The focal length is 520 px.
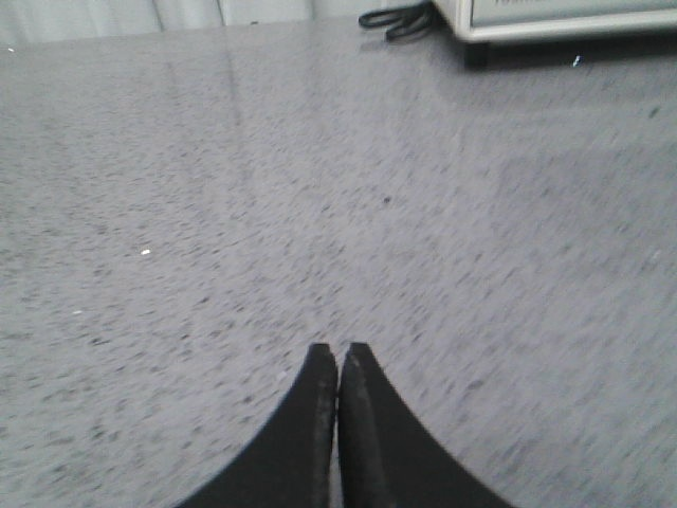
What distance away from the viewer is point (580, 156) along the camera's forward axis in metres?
0.285

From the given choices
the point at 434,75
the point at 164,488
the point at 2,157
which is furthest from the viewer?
the point at 434,75

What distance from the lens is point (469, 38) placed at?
0.378 m

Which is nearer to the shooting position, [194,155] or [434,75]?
[194,155]

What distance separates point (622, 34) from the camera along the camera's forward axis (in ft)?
1.195

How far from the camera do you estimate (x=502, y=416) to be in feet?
0.513

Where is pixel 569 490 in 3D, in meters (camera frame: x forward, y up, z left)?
(0.137, -0.067, -0.060)

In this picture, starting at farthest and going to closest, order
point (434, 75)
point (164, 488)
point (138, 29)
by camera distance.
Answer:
point (138, 29) → point (434, 75) → point (164, 488)

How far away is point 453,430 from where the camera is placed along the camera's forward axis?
0.154 metres

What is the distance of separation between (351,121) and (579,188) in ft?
0.502

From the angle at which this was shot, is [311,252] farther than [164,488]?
Yes

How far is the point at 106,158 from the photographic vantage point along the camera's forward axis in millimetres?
330

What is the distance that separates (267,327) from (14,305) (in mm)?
108

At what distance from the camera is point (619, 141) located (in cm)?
29.6

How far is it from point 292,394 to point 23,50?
2.114 feet

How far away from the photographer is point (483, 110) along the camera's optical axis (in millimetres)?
345

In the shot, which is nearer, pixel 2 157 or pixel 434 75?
pixel 2 157

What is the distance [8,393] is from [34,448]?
2.9 centimetres

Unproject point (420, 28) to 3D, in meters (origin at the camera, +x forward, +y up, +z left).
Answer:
(0.501, 0.196, -0.078)

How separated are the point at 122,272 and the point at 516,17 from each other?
1.023 feet

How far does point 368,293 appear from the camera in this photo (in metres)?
0.205

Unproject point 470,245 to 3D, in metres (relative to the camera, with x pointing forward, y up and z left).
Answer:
(0.227, -0.005, -0.057)

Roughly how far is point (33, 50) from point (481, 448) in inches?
24.83
